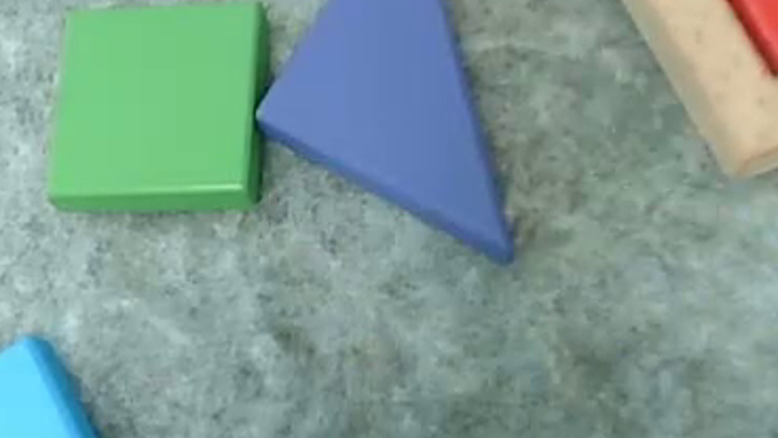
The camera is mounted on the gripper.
[request] Give me the width of the green square, please. I need it in m. Just the number.
[reply] 0.035
[request] Depth of the green square from the viewer? I need it in m. Just the number.
[reply] 0.161
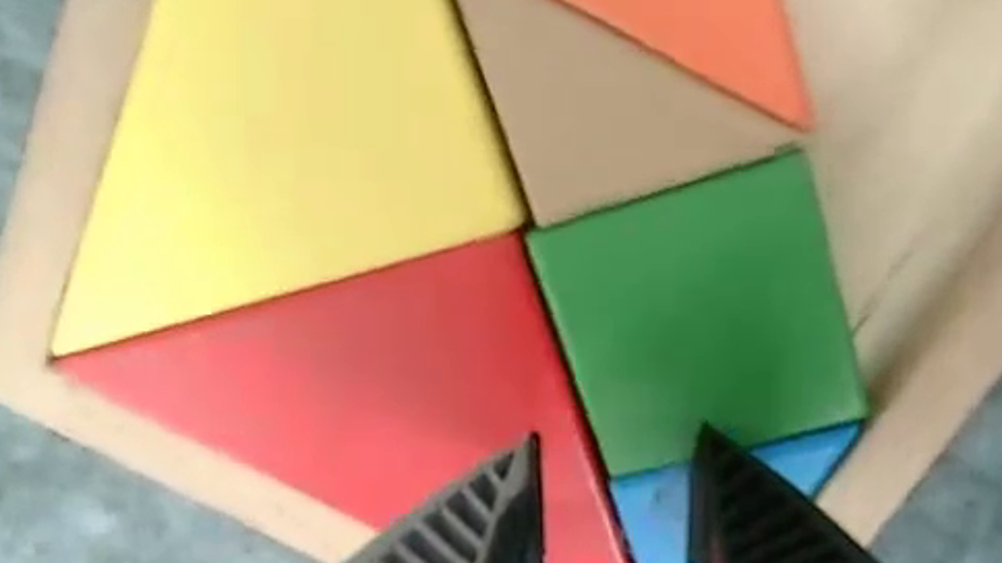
[request] Depth of the small light blue triangle at x=661, y=539 from the viewer? I need it in m. Just the number.
[reply] 0.127
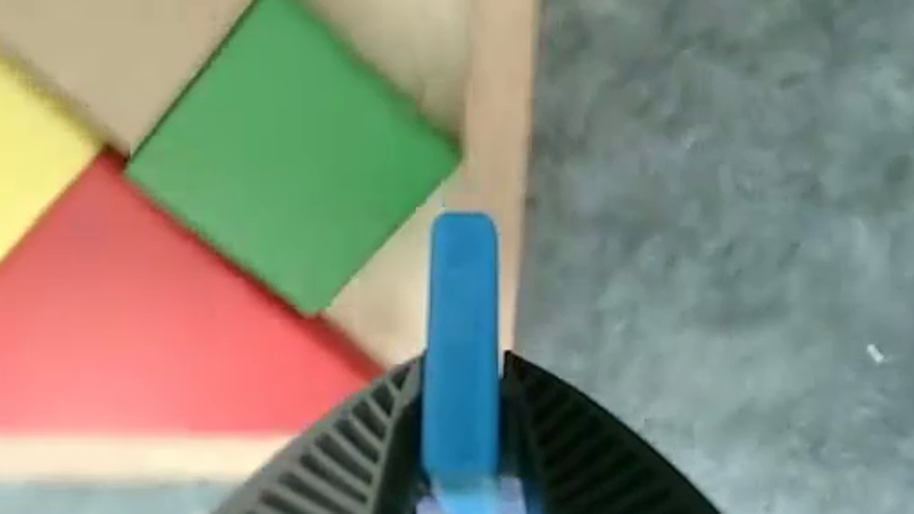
[request] Depth of the square wooden tray from the viewer? I need it in m. Just the number.
[reply] 0.118
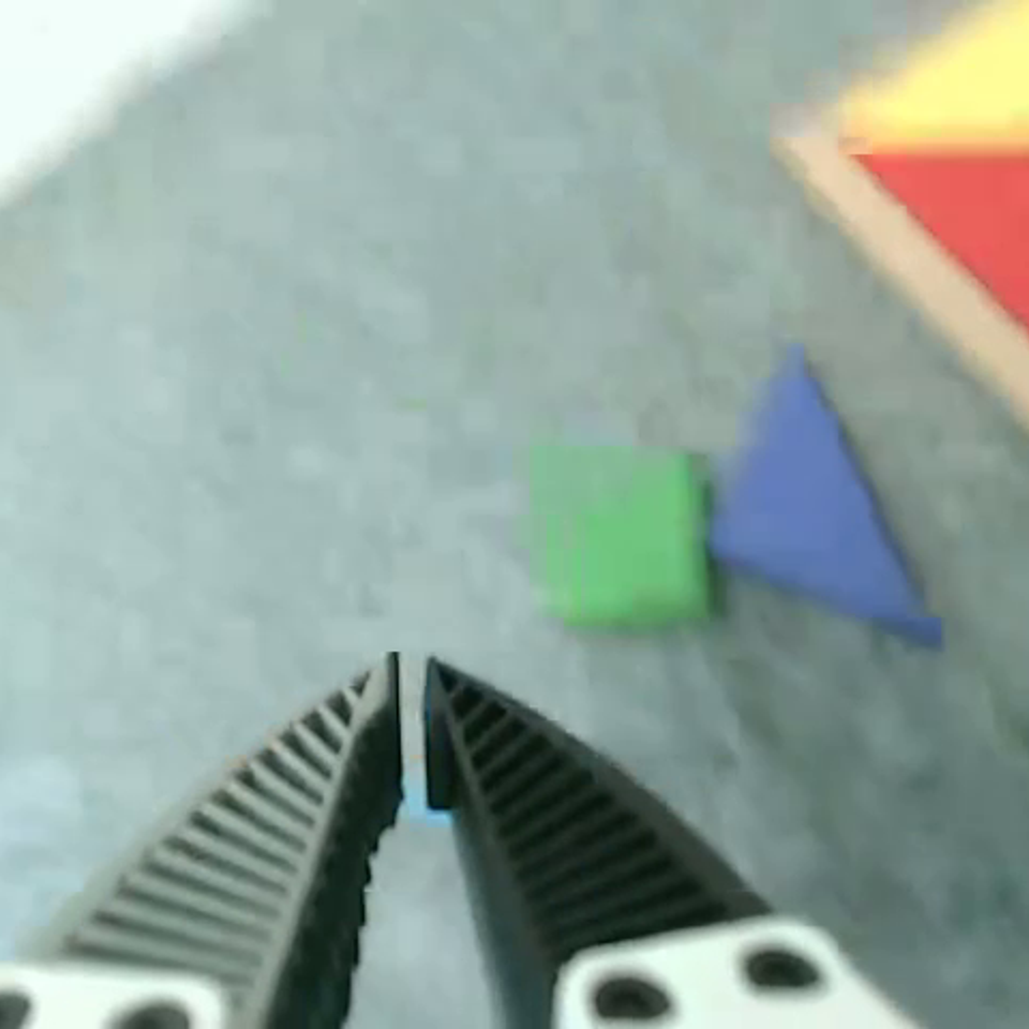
[request] Depth of the green square from the viewer? I need it in m. Just the number.
[reply] 0.210
